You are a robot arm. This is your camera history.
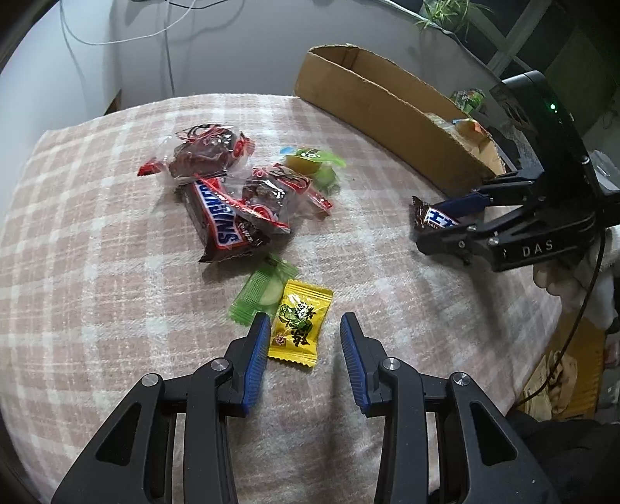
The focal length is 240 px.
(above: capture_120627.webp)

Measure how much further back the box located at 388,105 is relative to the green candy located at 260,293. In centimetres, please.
5.3 cm behind.

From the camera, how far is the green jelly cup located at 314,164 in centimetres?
Looks like 15.9 cm.

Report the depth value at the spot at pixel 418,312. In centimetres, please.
That's 15.6 cm.

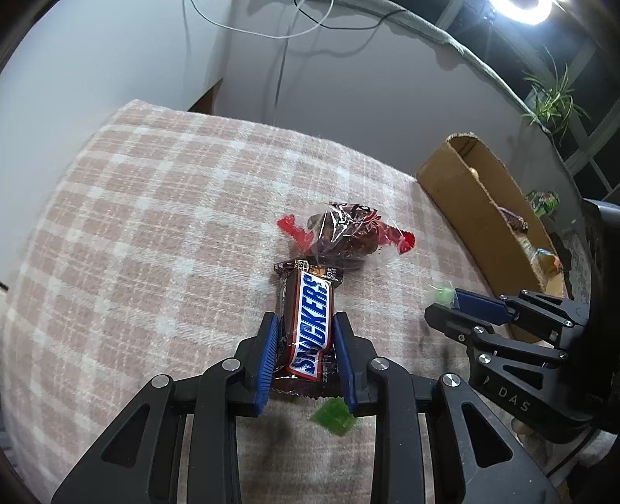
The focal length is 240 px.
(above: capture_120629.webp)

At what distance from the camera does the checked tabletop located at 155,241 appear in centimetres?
The checked tabletop located at 155,241 sits about 13.1 cm away.

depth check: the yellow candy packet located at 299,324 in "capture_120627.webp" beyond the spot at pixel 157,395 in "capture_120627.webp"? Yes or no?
Yes

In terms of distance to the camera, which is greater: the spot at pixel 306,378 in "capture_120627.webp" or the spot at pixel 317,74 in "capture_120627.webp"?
The spot at pixel 317,74 in "capture_120627.webp" is further away.

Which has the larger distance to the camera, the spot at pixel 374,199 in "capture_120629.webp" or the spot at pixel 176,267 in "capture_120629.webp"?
It would be the spot at pixel 374,199 in "capture_120629.webp".

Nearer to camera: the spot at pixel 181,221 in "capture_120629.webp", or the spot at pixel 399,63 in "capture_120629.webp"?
The spot at pixel 181,221 in "capture_120629.webp" is closer to the camera.

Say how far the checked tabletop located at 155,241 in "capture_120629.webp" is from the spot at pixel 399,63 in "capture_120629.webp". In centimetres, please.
It's about 59.8 cm.

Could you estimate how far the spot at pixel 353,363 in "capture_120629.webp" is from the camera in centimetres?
Close to 7.9 cm.

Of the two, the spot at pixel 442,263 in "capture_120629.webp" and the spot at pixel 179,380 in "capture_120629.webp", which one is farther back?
The spot at pixel 442,263 in "capture_120629.webp" sits farther back.

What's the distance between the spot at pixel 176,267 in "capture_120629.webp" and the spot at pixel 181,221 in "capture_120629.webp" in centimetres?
Roughly 3.3 cm in a straight line.

